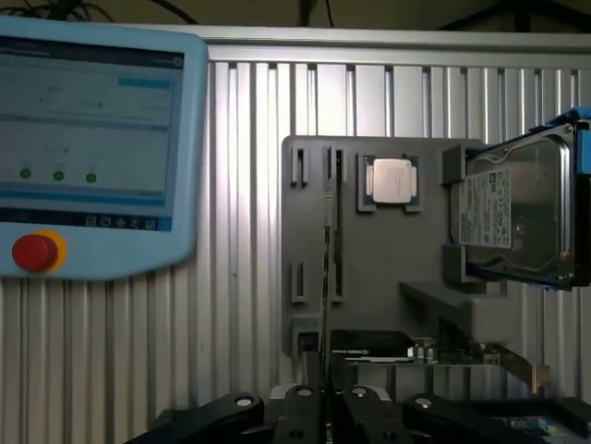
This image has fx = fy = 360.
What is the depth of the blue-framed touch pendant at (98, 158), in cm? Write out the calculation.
Physical size ≈ 22.8 cm
Edge pixels: (94, 279), (104, 25)
Apparent size = sqrt((104 - 94)^2 + (279 - 25)^2) = 254 px
Depth = focal length * physical size / apparent size = 360 * 22.8 / 254 = 32.3 cm
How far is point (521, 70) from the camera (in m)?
0.381
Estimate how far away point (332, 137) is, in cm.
36.2
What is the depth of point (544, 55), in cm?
38.2
